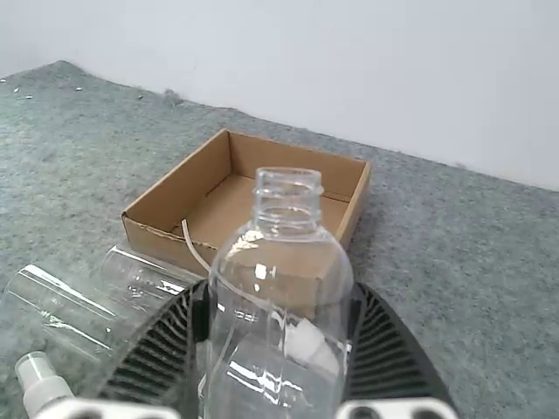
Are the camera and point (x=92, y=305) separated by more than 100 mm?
Yes
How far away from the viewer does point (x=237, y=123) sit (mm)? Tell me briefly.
520 mm.
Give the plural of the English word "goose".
Geese
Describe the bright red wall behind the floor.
The wall is white, not red.
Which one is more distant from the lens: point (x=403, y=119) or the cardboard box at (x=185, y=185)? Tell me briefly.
Looks like point (x=403, y=119).
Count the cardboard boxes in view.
There is one cardboard box.
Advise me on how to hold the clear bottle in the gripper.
Grip it gently around the body so the thin, clear sides don't get crushed.
